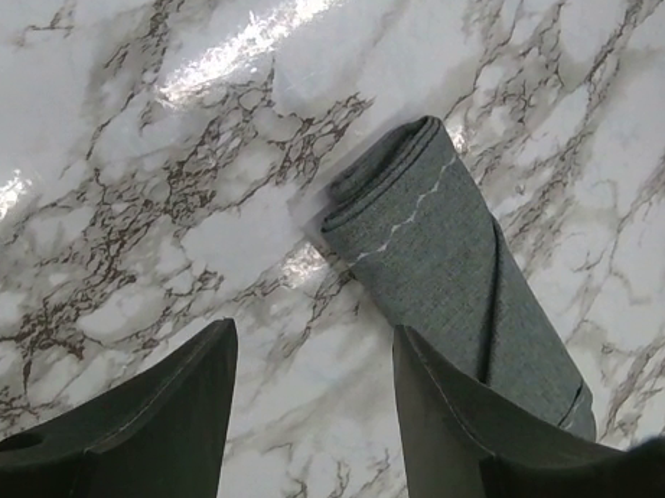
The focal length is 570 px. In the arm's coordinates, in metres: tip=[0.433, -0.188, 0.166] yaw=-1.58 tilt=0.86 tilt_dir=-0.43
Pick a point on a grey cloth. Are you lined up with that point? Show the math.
Grey cloth: pixel (411, 225)
Going straight down, the gripper lands at: (196, 274)
Offset right in the image ≈ 0.106 m
Offset up in the image ≈ 0.022 m
Image right, in the arm's axes = (cos(yaw), sin(yaw)) = (cos(-1.58), sin(-1.58)) = (-0.009, -1.000)
Image up, in the arm's axes = (-sin(yaw), cos(yaw)) = (1.000, -0.009)
Move = offset right * image right + offset up * image up = 0.106 * (-0.009, -1.000) + 0.022 * (1.000, -0.009) = (0.021, -0.106) m
Target = tip + move = (0.433, -0.188) + (0.021, -0.106) = (0.454, -0.294) m
Distance to move = sqrt(0.021^2 + (-0.106)^2) = 0.108 m
Lined up (within 0.02 m)? 0.108 >= 0.02, so no
